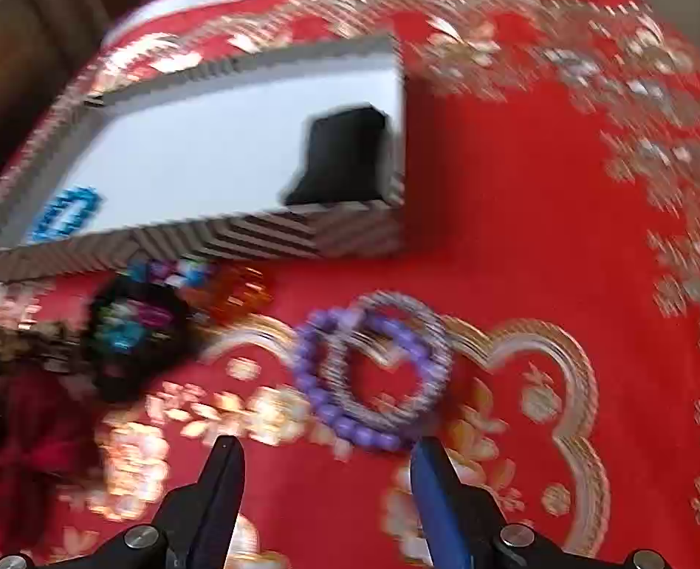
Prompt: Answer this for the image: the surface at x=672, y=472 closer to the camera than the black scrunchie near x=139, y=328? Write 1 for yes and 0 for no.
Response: 1

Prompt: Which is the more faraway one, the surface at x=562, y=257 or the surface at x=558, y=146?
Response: My answer is the surface at x=558, y=146.

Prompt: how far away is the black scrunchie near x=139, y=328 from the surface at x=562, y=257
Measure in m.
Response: 0.222 m

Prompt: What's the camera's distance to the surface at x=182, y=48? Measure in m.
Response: Around 0.469 m.

